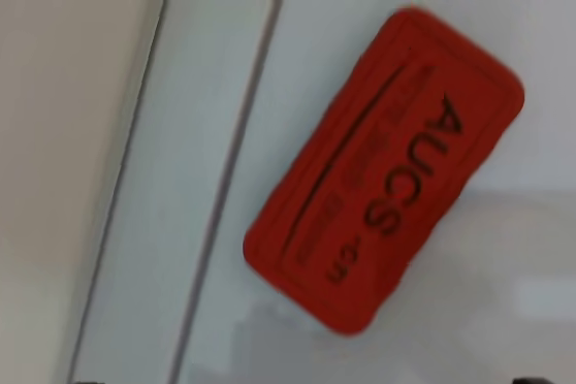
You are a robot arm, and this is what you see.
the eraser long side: 0.11m
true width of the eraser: 0.05m
